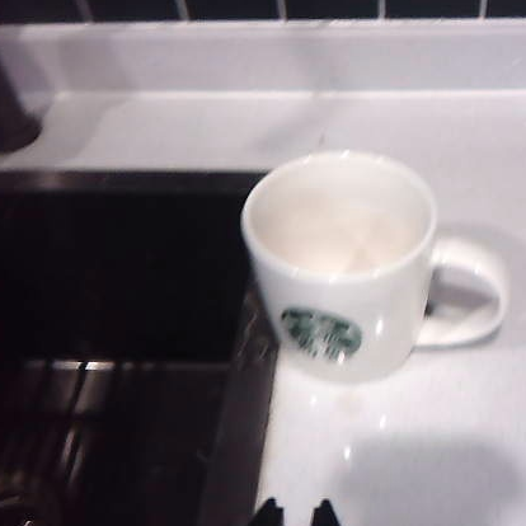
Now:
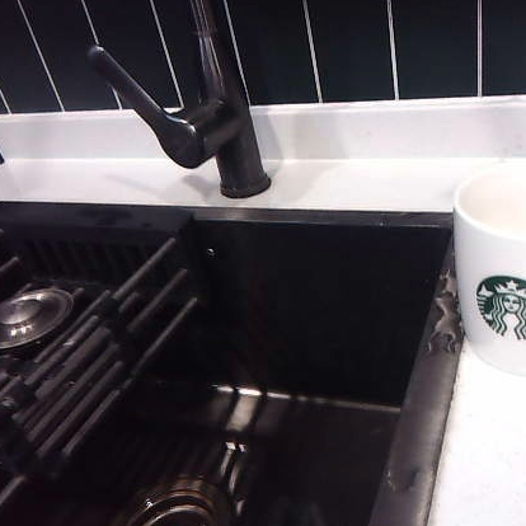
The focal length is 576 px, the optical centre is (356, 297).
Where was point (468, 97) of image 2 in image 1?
[269, 20]
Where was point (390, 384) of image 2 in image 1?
[221, 345]
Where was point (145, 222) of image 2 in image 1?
out of view
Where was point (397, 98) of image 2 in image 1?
[185, 18]
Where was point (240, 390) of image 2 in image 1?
[54, 363]
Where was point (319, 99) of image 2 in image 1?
[88, 17]
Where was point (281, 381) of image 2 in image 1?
[98, 352]
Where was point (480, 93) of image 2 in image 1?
[284, 16]
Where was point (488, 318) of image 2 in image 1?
[297, 341]
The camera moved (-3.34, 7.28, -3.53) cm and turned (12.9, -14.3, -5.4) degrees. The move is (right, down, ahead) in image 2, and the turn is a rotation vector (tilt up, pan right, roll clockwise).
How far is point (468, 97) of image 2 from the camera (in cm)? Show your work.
In image 1: (269, 20)
Lens distortion: small
Without the rotation = (269, 20) rotated by (-12.9, 14.3, 5.4) degrees = (434, 167)
Parallax in y = 167 - 97 = 70 px
Pixels from centre = 167 - 297 = -130 px
Depth = (focal length * move down - pixels from centre * move ahead) / parallax = (576 * 7.28 - (-130) * (-3.53)) / 70 = (4193.28 - 458.9) / 70 = 3734.38 / 70 = 53.3 cm
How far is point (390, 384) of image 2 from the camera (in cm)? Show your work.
In image 1: (221, 345)
Lens distortion: small
Without the rotation = (221, 345) rotated by (-12.9, 14.3, 5.4) degrees = (355, 471)
Parallax in y = 471 - 384 = 87 px
Pixels from centre = 471 - 297 = 174 px
Depth = (focal length * move down - pixels from centre * move ahead) / parallax = (576 * 7.28 - 174 * (-3.53)) / 87 = (4193.28 - (-614.22)) / 87 = 4807.5 / 87 = 55.3 cm
